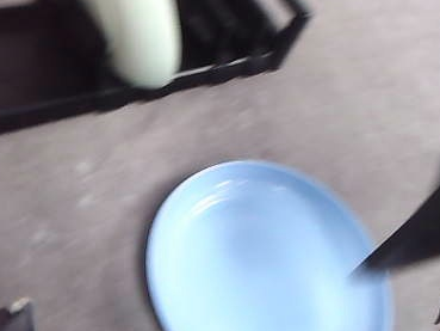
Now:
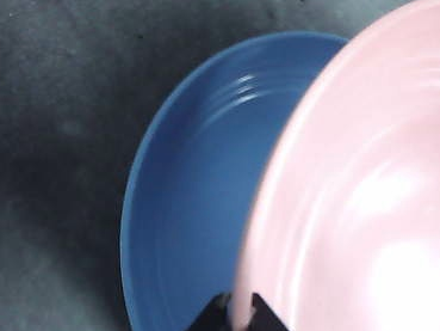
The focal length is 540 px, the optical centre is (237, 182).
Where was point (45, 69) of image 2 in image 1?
[121, 169]
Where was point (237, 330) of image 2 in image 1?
on the gripper
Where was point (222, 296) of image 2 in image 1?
on the gripper
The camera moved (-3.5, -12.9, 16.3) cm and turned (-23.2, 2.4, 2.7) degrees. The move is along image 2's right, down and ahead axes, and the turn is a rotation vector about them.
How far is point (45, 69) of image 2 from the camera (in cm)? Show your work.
Match in image 1: (121, 169)
Lens distortion: small
Without the rotation = (121, 169) rotated by (23.2, -2.4, -2.7) degrees = (78, -59)
Parallax in y = -59 - 69 = -128 px
Pixels from centre = -59 - 182 = -241 px
Depth = (focal length * move down - pixels from centre * move ahead) / parallax = (540 * (-12.9) - (-241) * 16.3) / (-128) = (-6966 - (-3928.3)) / (-128) = -3037.7 / (-128) = 23.7 cm
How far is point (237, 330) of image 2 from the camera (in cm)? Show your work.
Match in image 1: it moves with the camera, so can't triangulate
Estimated depth ~ 10.6 cm
